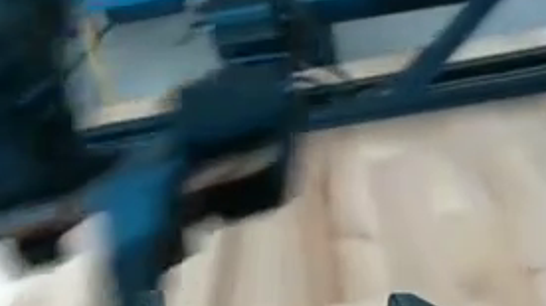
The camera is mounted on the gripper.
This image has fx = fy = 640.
Checking: how far is the spot at pixel 236,297 from my camera right now? Report lengths in millimetres.
Answer:
465 mm.
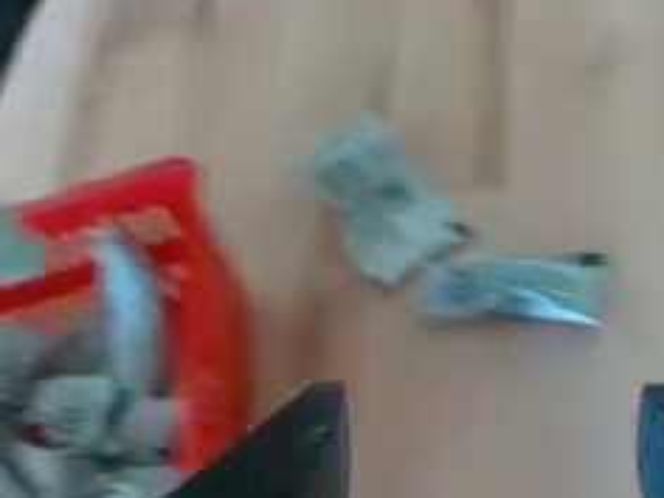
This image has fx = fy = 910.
Checking: how far is the spot at pixel 378,457 from my camera right now? Report lengths in millimetres.
Answer:
254 mm.
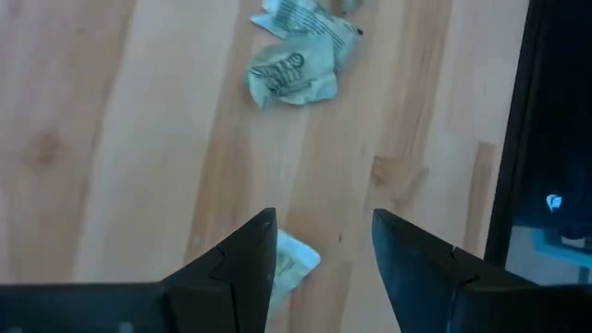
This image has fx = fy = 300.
Checking: how far is the spot at pixel 528,259 from my camera right now? Report lengths in millimetres.
Answer:
212 mm.
